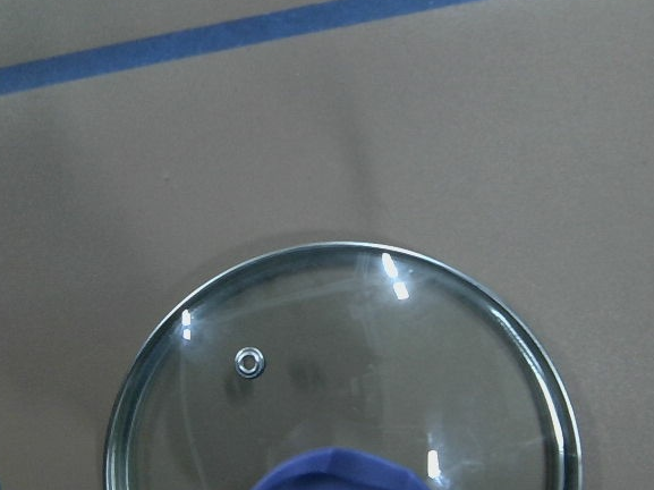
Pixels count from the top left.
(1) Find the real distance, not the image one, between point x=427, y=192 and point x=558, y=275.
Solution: Roughly 6cm.
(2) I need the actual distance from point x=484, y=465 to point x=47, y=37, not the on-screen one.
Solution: Roughly 23cm.
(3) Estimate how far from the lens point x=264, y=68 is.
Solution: Roughly 19cm.
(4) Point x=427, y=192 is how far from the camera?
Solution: Roughly 20cm.
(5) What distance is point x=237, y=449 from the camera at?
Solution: Roughly 20cm.
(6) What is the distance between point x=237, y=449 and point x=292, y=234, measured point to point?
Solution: Roughly 8cm.
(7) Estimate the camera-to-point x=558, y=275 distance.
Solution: Roughly 20cm.
